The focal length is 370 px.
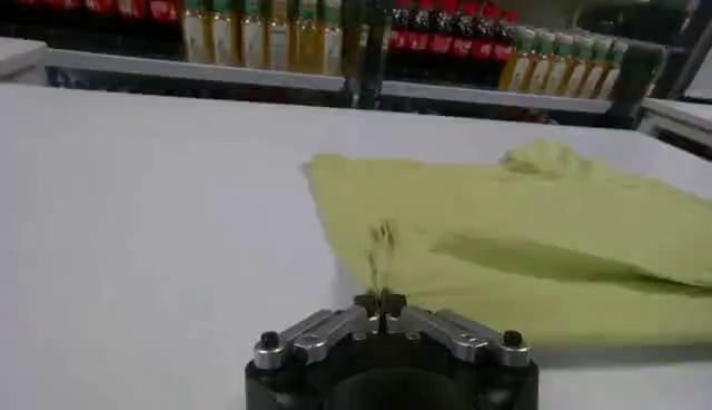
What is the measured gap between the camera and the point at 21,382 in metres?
0.173

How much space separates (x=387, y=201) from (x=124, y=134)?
0.304 metres

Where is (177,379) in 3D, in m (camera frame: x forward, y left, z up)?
(0.185, 0.091, -0.086)

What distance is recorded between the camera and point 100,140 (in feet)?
1.271

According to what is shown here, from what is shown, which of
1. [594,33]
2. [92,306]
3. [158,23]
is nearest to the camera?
[92,306]

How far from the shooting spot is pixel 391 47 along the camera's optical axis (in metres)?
1.075

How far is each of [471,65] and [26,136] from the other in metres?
1.124

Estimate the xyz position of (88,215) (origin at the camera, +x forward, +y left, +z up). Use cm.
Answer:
(28.2, 20.8, -0.4)

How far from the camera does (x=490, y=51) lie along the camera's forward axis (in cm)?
114.1

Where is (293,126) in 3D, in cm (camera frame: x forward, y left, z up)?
(50.3, 8.7, 11.4)

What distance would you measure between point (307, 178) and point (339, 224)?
0.088m

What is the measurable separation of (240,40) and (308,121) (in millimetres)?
622

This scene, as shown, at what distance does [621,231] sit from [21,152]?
0.603 metres

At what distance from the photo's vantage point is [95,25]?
0.902 m

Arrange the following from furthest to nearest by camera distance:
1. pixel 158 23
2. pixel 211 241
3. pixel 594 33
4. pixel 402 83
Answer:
pixel 594 33
pixel 402 83
pixel 158 23
pixel 211 241

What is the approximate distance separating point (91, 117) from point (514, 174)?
52.6 cm

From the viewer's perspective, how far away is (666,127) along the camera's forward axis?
1123 millimetres

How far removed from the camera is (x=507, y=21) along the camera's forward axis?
1120 mm

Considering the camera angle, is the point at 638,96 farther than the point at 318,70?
Yes

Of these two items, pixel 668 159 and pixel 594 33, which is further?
pixel 594 33

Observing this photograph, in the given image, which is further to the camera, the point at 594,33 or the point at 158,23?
the point at 594,33

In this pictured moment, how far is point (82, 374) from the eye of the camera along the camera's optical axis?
0.180 metres

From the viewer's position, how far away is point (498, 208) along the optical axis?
38.5cm
